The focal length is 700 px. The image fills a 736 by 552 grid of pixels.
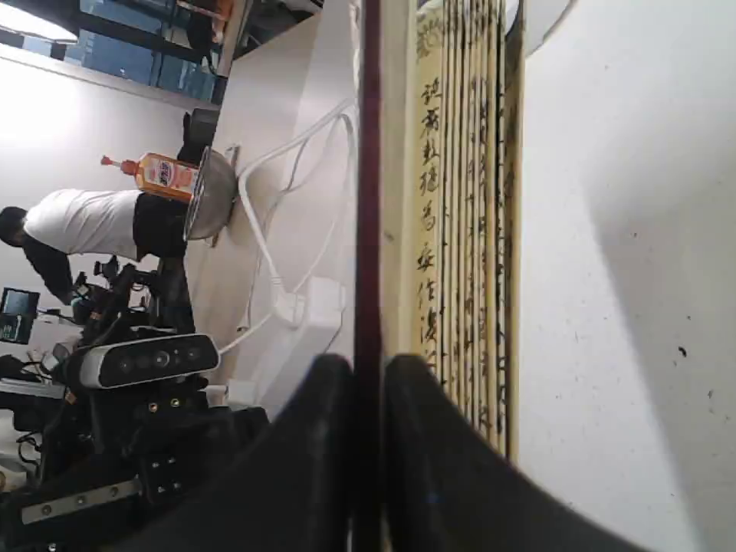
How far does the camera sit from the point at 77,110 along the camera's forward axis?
3.567 metres

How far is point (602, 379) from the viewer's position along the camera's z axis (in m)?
0.301

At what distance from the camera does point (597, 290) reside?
315 mm

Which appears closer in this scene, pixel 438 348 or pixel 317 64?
pixel 438 348

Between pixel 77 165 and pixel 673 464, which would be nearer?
pixel 673 464

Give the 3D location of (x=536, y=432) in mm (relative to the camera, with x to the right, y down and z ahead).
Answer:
(81, 75, 338)

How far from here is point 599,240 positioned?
1.049 feet

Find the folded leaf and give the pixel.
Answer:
[468,229]

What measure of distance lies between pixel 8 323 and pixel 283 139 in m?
2.751

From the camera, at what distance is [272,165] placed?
1.147 metres

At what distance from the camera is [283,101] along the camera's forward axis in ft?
3.895

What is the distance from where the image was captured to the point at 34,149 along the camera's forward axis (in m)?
3.474

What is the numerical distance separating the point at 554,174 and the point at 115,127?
11.975ft

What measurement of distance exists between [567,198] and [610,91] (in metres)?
0.055

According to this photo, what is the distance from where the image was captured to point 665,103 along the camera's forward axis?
0.967 ft

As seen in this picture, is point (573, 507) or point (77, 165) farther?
point (77, 165)

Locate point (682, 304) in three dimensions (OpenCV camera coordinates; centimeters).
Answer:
(12.0, 1.1, 26.7)

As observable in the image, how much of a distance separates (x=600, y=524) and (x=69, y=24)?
353.9cm
